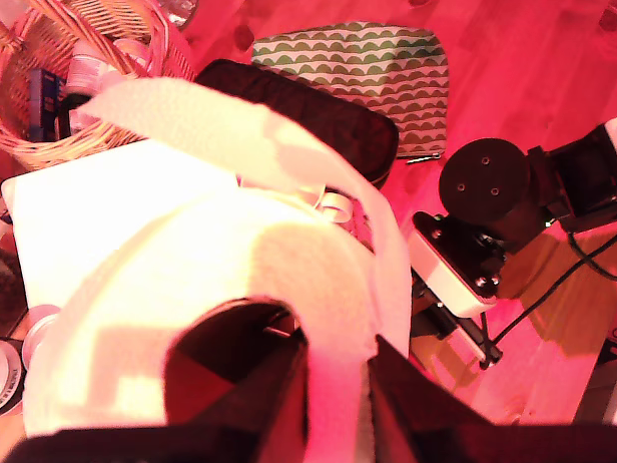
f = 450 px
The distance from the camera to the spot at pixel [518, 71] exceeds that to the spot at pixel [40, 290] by 10.5 cm.
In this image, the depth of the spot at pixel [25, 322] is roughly 48.2 cm.
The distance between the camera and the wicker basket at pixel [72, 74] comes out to 52.5 cm.
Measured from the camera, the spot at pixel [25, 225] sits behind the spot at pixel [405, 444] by 36.3 cm.
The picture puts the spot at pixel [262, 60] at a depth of 52.2 cm.
